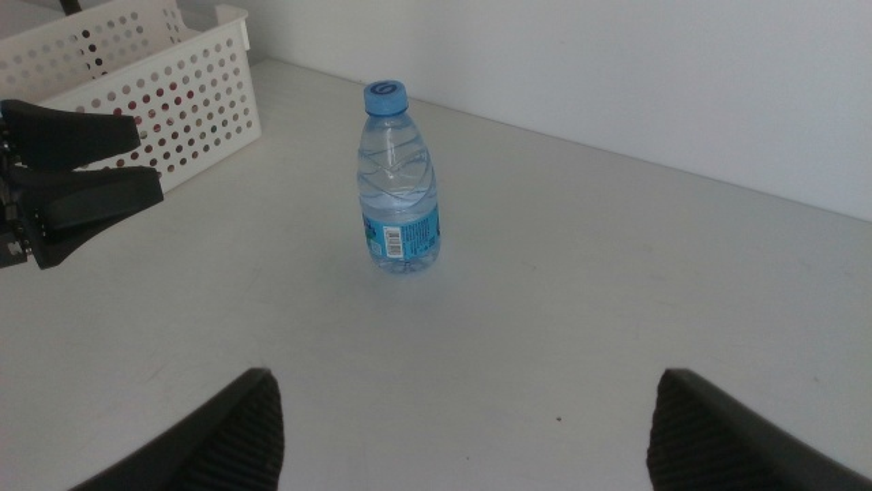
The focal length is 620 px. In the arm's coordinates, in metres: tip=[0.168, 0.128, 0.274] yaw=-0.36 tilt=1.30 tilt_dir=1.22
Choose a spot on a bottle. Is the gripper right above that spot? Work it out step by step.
Bottle: at (399, 183)
Going straight down, the gripper lands: below the picture
Error right in the picture ≈ -0.042 m
Error up in the picture ≈ 0.342 m
Picture right, in the arm's axes = (cos(yaw), sin(yaw)) = (cos(-0.36), sin(-0.36)) = (0.936, -0.352)
Picture up, in the arm's axes = (-sin(yaw), cos(yaw)) = (0.352, 0.936)
Move = error right × picture right + error up × picture up = -0.042 × (0.936, -0.352) + 0.342 × (0.352, 0.936) = (0.081, 0.335) m
Goal = tip + move = (0.168, 0.128) + (0.081, 0.335) = (0.249, 0.463) m
Length of the move = √(0.081² + 0.335²) = 0.345 m
Lined up (within 0.02 m)? 0.345 ≥ 0.02, so no
